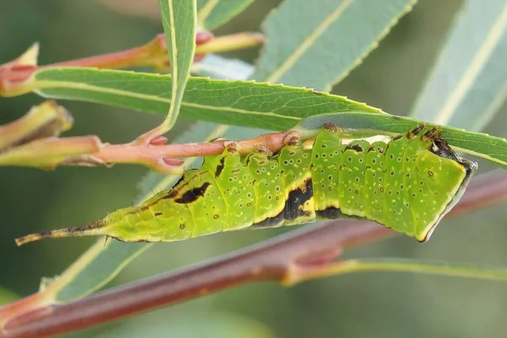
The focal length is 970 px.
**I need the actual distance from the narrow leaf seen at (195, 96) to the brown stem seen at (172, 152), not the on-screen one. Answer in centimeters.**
0.7 cm

